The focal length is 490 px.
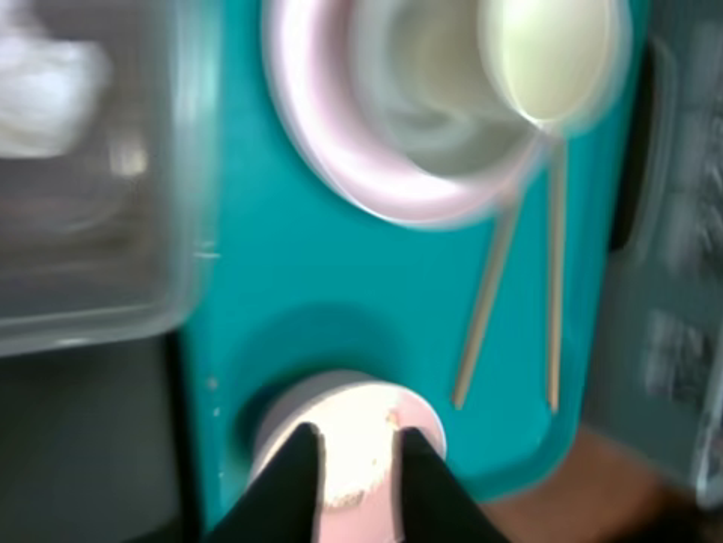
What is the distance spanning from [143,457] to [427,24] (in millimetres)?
276

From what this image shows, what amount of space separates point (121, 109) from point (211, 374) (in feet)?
0.466

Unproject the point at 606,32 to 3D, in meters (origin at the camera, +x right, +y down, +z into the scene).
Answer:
(0.108, -0.105, 0.214)

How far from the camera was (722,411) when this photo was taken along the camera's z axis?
0.333m

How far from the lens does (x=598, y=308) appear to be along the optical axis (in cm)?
40.0

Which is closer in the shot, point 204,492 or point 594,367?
point 204,492

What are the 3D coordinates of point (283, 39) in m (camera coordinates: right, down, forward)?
(-0.037, -0.110, 0.232)

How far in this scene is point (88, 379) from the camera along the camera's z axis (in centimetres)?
24.4

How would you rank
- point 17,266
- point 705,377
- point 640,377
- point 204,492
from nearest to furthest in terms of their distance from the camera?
point 17,266 < point 204,492 < point 705,377 < point 640,377

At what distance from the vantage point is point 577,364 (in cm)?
39.4

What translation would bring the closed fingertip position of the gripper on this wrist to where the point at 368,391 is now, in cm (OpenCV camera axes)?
(0.5, 3.8, 19.9)

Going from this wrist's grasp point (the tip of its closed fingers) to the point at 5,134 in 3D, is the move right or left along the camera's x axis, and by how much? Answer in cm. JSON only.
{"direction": "left", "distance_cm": 13.4}

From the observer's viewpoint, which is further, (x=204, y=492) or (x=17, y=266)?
(x=204, y=492)

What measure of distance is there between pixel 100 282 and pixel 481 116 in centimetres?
19.8

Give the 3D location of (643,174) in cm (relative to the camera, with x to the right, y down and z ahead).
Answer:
(20.7, -7.1, 35.6)

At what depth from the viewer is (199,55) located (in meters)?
0.227

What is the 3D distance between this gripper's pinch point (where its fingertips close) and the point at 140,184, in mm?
186

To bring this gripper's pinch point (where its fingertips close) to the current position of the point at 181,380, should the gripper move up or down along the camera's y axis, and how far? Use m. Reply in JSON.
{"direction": "down", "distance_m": 0.025}

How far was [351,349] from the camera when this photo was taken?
1.009 feet

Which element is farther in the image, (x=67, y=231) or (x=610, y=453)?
(x=610, y=453)

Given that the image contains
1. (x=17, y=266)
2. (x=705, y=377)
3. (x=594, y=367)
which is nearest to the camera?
(x=17, y=266)

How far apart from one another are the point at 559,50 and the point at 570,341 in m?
0.253

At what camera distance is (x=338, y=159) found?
259mm

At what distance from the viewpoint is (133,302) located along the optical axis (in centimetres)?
24.3

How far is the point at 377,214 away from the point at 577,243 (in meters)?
0.183

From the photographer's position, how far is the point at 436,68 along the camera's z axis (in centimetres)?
24.6

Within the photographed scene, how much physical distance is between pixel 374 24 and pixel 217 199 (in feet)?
0.390
